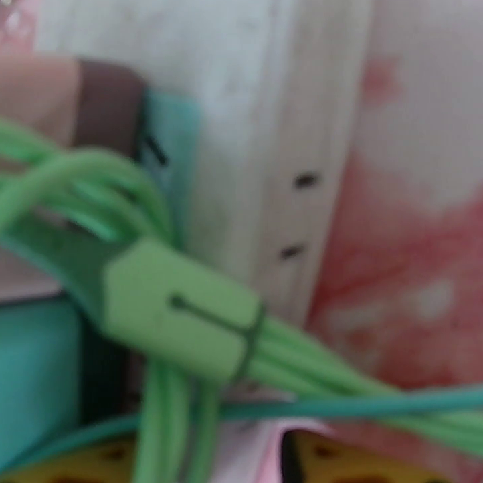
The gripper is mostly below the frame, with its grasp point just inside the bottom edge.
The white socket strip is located 86 mm from the end effector's fingertips.
